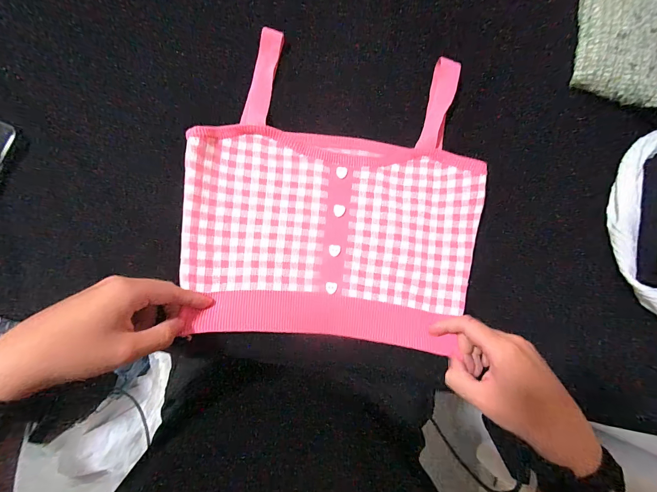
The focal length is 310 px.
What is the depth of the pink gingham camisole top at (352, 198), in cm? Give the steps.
Opposite edges: (277, 30), (277, 333)
Physical span ≈ 33.7 cm
Span in the image = 333 - 30 = 303 px
Depth = focal length × physical span / span in the image = 310 × 33.7 / 303 = 34.5 cm
